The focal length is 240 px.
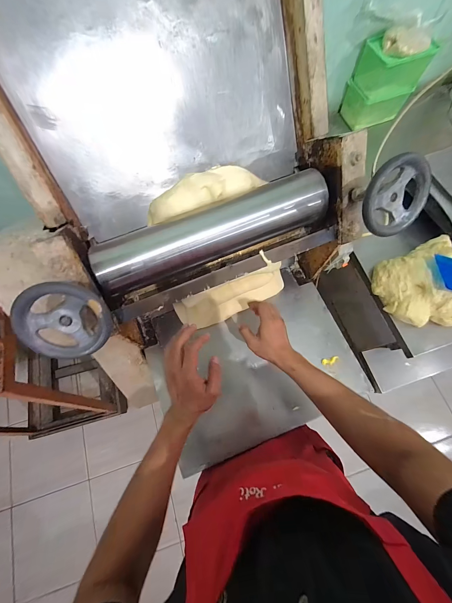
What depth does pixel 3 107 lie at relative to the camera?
386 mm

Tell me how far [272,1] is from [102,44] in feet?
1.055

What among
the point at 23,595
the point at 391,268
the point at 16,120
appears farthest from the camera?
the point at 23,595

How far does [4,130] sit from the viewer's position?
0.383 metres

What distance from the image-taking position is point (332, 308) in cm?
95.5

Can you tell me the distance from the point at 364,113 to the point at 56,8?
2.955 ft

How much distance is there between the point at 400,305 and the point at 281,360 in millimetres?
393

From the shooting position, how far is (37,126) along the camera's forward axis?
0.442m

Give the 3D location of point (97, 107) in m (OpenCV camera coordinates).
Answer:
(-0.240, -0.360, 0.459)

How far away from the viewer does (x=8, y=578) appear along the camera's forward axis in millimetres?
1163

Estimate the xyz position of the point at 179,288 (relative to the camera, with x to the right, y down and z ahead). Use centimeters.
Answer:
(-9.3, -2.5, 48.6)

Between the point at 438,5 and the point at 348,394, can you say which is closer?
the point at 348,394

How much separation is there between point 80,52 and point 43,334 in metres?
0.479

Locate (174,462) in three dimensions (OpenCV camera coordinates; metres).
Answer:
(-0.088, 0.272, 0.399)

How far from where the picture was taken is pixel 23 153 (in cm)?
40.2

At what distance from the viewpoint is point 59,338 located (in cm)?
36.4

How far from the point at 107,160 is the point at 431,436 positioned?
2063 mm

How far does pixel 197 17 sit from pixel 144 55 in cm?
11.5

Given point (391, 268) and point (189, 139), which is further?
point (391, 268)

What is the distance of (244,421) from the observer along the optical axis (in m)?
0.775

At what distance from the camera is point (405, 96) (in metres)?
0.831

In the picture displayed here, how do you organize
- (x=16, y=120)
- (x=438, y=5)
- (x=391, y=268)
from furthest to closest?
1. (x=438, y=5)
2. (x=391, y=268)
3. (x=16, y=120)

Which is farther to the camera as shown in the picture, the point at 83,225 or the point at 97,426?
the point at 97,426
